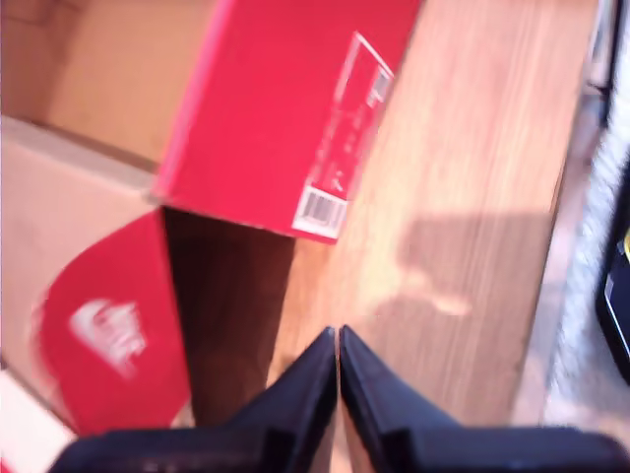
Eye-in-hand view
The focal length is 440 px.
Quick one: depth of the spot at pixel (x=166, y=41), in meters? Roughly 0.33 meters.
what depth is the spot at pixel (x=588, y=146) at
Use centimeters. Roughly 19 centimeters.
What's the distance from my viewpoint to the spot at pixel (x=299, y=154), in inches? Roughly 8 inches.
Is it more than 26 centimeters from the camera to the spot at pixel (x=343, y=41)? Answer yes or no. No.
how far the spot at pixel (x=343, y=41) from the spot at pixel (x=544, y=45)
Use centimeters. Roughly 9 centimeters.
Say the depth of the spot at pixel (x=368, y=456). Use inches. Roughly 3 inches.
